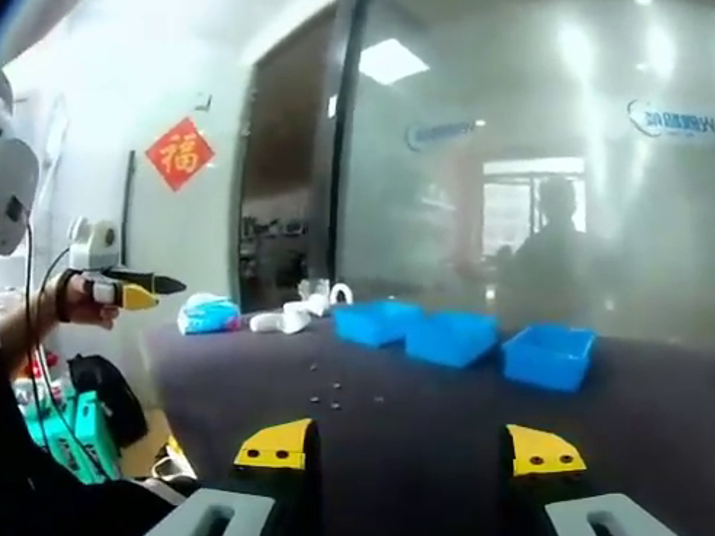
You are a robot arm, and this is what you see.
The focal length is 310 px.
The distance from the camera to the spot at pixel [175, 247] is 157 cm.
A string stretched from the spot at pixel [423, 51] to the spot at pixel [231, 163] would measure 135 cm.
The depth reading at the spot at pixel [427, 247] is 85 cm.
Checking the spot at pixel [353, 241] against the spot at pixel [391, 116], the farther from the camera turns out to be the spot at pixel [353, 241].
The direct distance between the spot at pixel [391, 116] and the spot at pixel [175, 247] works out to 139 cm.
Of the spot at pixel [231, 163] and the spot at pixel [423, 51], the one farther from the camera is the spot at pixel [231, 163].
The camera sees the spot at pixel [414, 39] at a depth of 83 cm.
